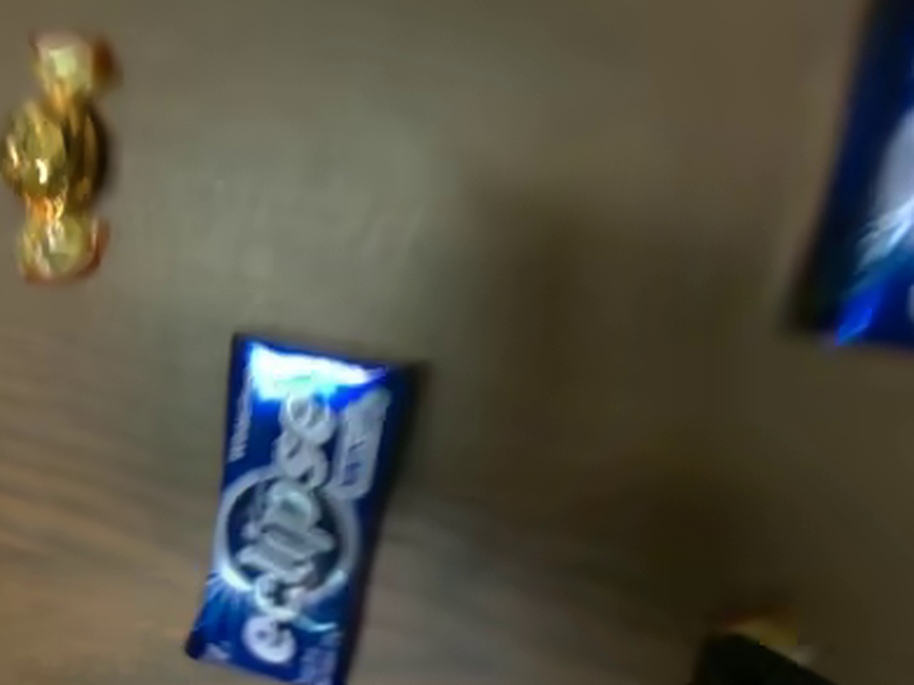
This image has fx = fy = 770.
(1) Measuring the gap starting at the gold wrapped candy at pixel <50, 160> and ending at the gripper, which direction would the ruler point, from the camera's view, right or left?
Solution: right
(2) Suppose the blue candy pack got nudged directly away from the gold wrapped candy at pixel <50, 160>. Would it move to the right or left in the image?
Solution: right
